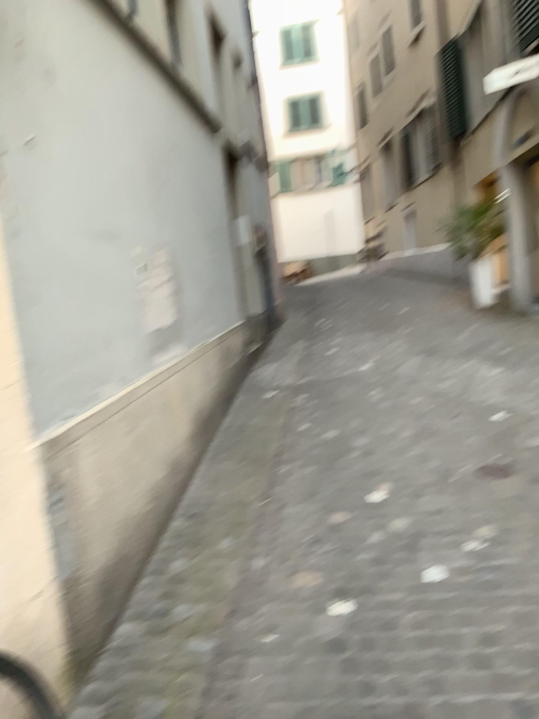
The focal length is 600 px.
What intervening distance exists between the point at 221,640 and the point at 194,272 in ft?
8.31

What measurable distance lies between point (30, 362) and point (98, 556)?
2.59ft

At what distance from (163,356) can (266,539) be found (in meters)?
1.11

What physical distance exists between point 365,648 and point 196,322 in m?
2.50

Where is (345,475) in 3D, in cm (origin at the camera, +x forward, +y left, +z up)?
(342, -43, -67)

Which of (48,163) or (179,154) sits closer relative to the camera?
(48,163)

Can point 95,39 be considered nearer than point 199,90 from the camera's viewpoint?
Yes

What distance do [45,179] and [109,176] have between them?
63cm

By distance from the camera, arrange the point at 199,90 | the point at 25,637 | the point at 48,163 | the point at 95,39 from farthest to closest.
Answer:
the point at 199,90 > the point at 95,39 > the point at 48,163 > the point at 25,637

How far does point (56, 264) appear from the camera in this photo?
2055mm

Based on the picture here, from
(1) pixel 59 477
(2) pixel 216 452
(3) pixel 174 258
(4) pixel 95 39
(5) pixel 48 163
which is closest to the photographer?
(1) pixel 59 477

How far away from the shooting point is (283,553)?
8.74ft

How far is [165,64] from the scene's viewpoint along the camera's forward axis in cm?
386

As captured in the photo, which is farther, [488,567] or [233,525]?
[233,525]

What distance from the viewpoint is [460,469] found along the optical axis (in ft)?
10.9

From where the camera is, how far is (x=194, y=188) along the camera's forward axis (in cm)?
430

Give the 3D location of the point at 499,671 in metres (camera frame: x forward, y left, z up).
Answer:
(1.86, -0.71, -0.97)

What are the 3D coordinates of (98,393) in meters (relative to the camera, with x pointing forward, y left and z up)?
(2.33, 0.67, -0.14)

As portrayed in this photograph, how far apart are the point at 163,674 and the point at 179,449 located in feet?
4.70

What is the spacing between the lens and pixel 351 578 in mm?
2418

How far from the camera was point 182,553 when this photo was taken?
273 centimetres

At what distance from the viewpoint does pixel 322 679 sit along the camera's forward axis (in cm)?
191

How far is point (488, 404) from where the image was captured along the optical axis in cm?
430
